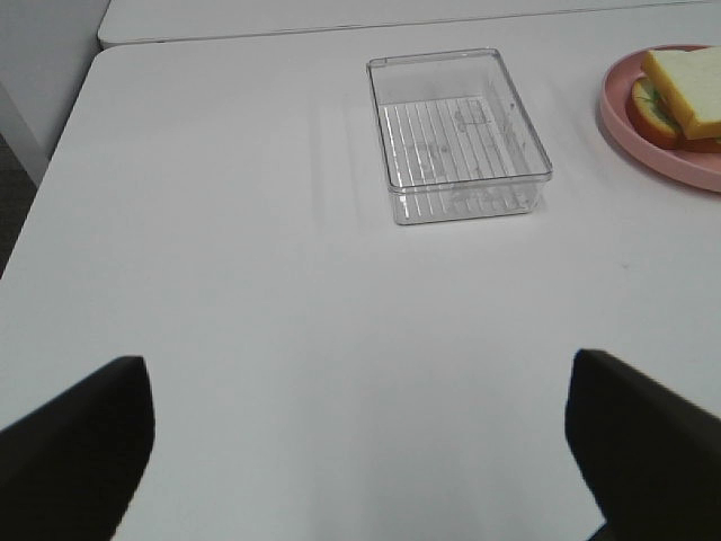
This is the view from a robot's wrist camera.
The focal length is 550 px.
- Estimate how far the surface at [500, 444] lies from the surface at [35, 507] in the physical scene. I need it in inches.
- I get 12.7 inches.
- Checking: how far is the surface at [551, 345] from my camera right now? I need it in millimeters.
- It's roughly 401 millimeters from the lens.
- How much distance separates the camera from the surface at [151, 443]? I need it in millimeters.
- Roughly 121 millimeters.
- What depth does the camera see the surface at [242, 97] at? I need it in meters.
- The camera is 0.608 meters from the surface at [242, 97].
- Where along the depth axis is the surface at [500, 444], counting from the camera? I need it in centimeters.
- Looks like 35.6 centimeters.
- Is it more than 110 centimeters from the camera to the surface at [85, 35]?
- nope
